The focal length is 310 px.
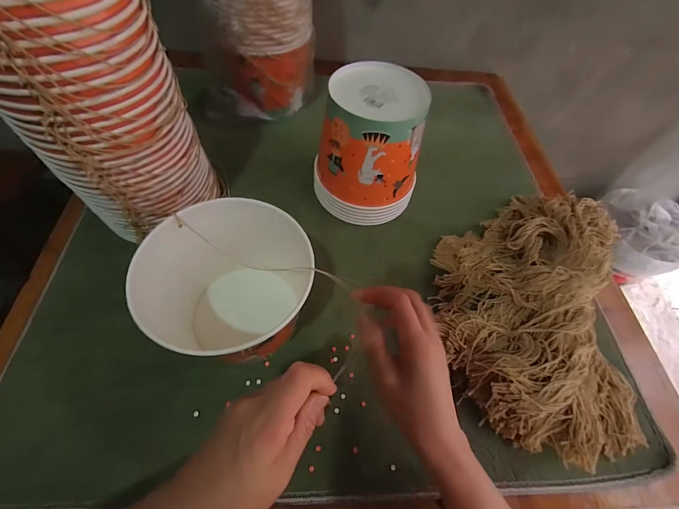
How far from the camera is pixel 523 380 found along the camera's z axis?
33.6cm

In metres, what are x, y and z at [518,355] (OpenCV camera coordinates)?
(0.207, 0.116, 0.354)

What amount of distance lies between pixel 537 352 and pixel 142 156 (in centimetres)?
49.0

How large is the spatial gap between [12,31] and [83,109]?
0.062 metres

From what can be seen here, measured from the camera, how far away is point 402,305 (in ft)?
0.842

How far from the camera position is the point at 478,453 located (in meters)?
0.340

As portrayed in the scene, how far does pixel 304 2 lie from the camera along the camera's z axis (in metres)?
0.460

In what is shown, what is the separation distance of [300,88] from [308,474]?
1.989 feet

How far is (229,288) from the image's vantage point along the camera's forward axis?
1.312 ft

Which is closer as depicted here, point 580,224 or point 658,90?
point 580,224

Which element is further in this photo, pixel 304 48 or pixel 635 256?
pixel 635 256

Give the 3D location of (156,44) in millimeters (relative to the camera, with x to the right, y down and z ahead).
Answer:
(-183, -210, 308)

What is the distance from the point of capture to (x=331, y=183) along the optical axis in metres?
0.455

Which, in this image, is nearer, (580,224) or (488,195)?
(580,224)

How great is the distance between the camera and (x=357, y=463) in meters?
0.333

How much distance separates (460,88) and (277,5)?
1.539ft

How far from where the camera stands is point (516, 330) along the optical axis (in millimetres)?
364

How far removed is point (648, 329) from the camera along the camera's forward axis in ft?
3.894

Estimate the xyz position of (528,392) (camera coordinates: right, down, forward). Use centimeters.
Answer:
(20.7, 15.2, 33.7)

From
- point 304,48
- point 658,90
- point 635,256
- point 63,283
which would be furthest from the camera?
point 635,256

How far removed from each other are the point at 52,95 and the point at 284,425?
0.317 m

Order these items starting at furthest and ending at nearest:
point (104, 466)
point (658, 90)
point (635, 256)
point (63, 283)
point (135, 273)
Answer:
point (635, 256)
point (658, 90)
point (63, 283)
point (104, 466)
point (135, 273)

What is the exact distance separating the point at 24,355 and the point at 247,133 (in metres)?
0.465
